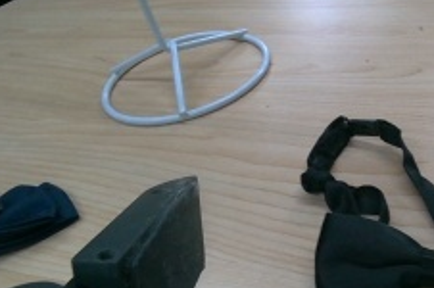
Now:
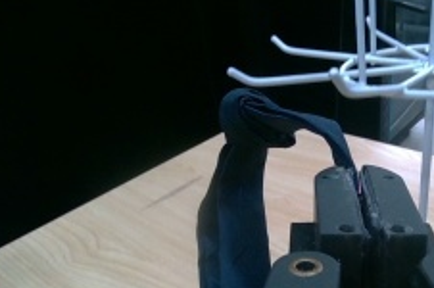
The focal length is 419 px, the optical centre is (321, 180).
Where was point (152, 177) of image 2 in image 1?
out of view
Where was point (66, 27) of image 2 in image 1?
out of view
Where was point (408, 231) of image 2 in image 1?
on the gripper
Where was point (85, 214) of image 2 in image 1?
out of view
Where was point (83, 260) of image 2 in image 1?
out of view
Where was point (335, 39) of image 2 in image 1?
out of view
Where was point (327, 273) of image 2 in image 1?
on the gripper
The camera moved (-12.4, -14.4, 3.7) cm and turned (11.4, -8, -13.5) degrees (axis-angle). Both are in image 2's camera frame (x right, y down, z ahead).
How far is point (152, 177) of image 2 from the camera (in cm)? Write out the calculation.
Match in image 1: out of view, so can't triangulate
Estimated depth: about 53.7 cm
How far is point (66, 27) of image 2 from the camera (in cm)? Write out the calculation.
Match in image 1: out of view, so can't triangulate
Estimated depth: about 91.1 cm
